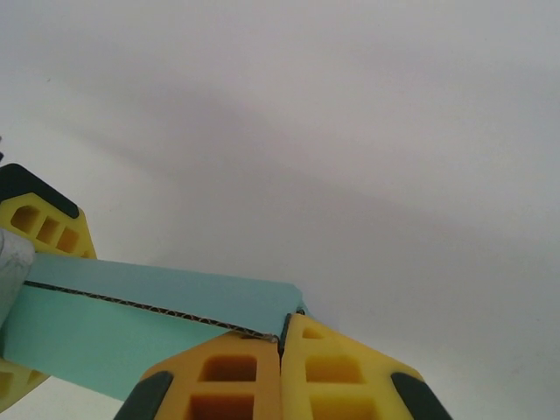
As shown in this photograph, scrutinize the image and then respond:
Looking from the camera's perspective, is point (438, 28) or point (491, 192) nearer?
point (491, 192)

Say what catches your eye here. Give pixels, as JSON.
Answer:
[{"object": "box", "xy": [131, 324]}]

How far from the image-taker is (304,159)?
256 millimetres

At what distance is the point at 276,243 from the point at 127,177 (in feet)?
0.490

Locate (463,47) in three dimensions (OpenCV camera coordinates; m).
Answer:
(0.141, -0.126, 0.263)

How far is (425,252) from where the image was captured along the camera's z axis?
0.683 feet

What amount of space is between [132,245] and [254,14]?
25.1 centimetres

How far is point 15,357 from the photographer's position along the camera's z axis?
4.70 inches

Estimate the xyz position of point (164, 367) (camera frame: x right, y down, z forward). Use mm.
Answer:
(-23, 31, 66)

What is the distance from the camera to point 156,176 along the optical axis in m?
0.284

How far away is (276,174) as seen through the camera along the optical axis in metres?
0.256

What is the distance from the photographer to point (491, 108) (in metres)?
0.236

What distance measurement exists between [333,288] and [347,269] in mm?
15

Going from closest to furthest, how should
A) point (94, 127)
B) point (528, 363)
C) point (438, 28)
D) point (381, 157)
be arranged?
point (528, 363)
point (381, 157)
point (438, 28)
point (94, 127)

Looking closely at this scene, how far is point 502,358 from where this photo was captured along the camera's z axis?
0.581ft

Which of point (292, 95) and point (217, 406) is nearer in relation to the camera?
point (217, 406)

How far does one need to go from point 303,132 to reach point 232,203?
7.8cm

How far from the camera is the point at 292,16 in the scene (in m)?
0.324
